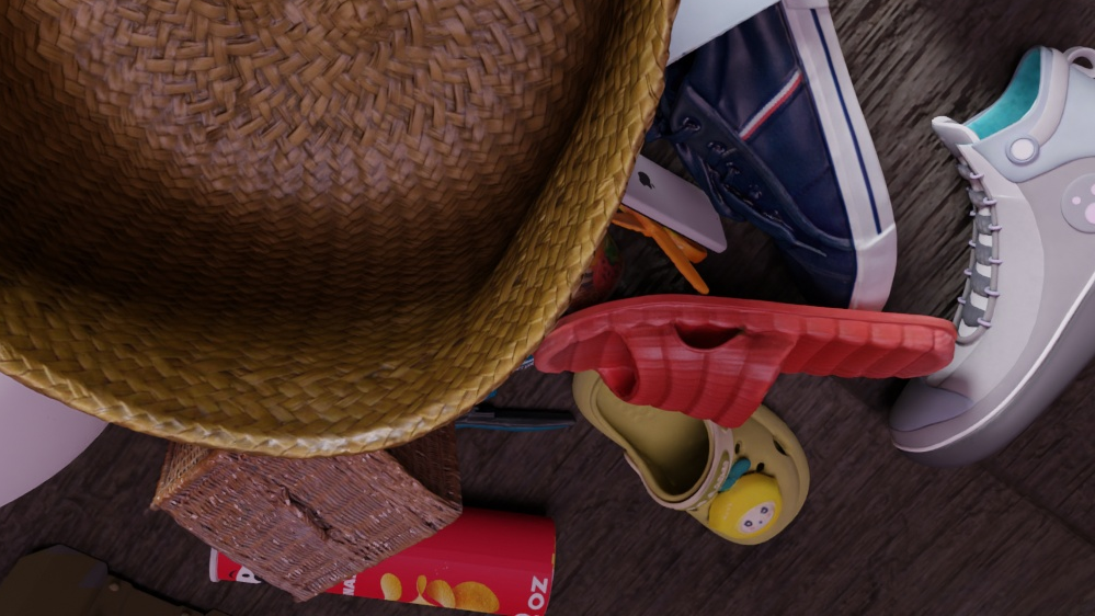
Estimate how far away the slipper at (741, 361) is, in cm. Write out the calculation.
Edges: (543, 339), (929, 374)
True span across the line of sight ~ 22.6 cm
Apparent span = sqrt((929 - 543)**2 + (374 - 339)**2) = 388 px
Focal length ~ 1010 px
Depth = focal length * true span / apparent span = 1010 * 22.6 / 388 = 58.8 cm
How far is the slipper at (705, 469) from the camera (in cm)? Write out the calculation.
Edges: (580, 412), (807, 458)
True span across the line of sight ~ 15.1 cm
Apparent span = sqrt((807 - 580)**2 + (458 - 412)**2) = 232 px
Depth = focal length * true span / apparent span = 1010 * 15.1 / 232 = 65.7 cm
